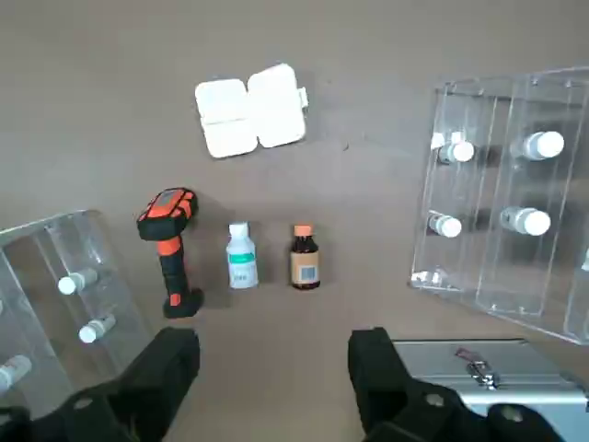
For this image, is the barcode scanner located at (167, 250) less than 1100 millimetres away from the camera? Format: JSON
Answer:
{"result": true}
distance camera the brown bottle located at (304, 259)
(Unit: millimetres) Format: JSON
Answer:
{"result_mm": 536}
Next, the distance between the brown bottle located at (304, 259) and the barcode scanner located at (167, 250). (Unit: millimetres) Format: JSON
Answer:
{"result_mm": 197}
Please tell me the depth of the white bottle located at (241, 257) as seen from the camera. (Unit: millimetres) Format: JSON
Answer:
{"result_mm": 539}
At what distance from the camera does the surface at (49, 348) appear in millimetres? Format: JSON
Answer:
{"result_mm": 532}
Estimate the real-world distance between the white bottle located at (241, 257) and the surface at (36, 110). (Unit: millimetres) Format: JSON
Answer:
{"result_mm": 405}
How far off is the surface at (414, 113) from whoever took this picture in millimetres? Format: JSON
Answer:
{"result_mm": 536}
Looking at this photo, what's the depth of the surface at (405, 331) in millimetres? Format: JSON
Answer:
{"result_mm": 587}
